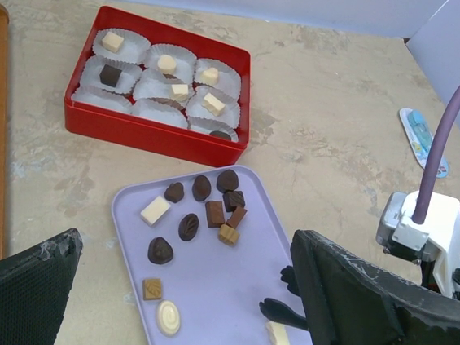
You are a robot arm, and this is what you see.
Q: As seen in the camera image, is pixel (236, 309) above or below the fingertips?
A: Pixel (236, 309) appears below the fingertips in the camera image.
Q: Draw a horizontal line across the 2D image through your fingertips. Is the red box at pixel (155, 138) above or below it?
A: The red box at pixel (155, 138) appears above the fingertips in the 2D image.
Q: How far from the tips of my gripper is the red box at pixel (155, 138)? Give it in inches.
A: My estimate: 13.4 inches.
